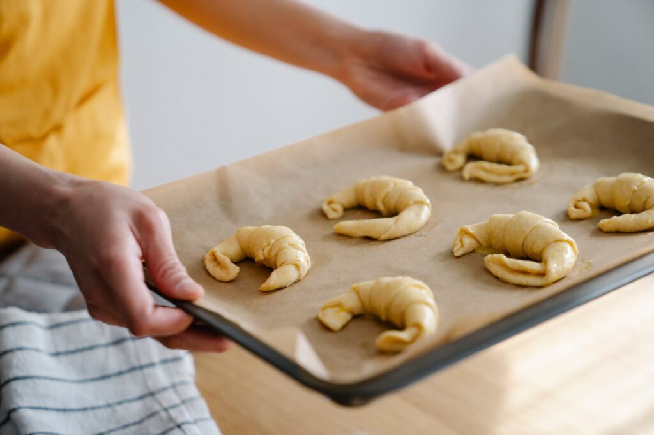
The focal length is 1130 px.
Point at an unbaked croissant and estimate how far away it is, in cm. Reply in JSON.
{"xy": [520, 245], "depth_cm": 77.8}
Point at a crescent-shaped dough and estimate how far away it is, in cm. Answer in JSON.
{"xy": [387, 307], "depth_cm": 70.1}
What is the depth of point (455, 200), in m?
0.890
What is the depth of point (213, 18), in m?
1.066
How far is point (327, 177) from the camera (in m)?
0.928
